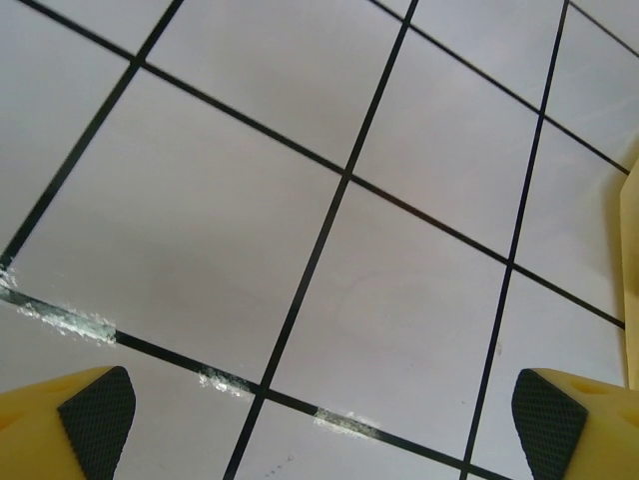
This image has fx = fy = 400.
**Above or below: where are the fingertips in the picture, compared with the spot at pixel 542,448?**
above

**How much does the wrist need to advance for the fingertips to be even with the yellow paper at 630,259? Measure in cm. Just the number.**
13.7

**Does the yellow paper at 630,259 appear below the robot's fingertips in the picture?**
no

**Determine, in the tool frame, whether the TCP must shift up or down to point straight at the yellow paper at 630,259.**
down

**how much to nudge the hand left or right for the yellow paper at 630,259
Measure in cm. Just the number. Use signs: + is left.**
-18.4

